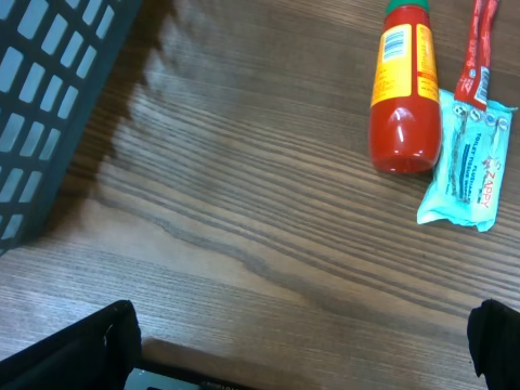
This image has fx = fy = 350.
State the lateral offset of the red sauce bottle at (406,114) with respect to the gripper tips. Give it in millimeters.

right: 79 millimeters

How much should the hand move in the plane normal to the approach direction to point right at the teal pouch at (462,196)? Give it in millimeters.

right: 135 millimeters, then down: 64 millimeters

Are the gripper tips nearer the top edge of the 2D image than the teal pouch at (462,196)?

no

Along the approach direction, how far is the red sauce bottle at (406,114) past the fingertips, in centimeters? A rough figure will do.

21 centimeters

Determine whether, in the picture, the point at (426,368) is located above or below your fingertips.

below

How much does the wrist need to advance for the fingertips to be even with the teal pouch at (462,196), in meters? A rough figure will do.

0.21 meters

